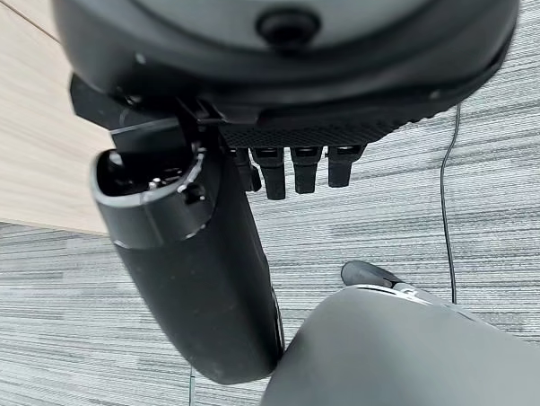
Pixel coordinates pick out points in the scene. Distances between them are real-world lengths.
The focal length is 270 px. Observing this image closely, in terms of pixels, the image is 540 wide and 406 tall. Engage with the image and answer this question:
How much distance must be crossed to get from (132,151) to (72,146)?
59.1 centimetres

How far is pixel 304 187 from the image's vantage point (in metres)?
0.167

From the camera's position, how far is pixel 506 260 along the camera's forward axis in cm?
51.3

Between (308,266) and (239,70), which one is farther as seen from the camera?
(308,266)

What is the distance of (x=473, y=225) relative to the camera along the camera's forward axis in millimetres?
543

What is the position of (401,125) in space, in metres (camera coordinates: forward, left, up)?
(0.069, -0.033, 0.020)

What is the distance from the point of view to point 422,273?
553 millimetres

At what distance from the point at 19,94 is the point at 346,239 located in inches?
26.51

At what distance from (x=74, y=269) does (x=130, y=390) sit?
462 millimetres

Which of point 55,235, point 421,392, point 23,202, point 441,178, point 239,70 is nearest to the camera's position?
point 239,70

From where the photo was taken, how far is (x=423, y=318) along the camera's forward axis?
0.345 feet

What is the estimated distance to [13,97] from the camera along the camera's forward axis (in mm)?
460

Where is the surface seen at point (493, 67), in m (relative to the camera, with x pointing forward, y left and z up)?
(0.054, -0.044, 0.027)

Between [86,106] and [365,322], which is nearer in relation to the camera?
[86,106]

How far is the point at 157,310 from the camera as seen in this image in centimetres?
6.8

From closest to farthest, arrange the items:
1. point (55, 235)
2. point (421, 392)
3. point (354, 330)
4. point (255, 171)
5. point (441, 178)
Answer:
1. point (421, 392)
2. point (354, 330)
3. point (255, 171)
4. point (441, 178)
5. point (55, 235)

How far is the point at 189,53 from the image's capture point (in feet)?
0.151

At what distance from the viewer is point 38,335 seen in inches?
37.81

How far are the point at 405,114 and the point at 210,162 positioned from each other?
0.045m

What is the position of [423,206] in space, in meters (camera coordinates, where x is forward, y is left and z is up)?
(0.580, -0.330, -0.007)

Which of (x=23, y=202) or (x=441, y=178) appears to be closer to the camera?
(x=23, y=202)

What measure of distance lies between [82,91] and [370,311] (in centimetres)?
11.5

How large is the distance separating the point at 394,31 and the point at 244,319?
71 millimetres
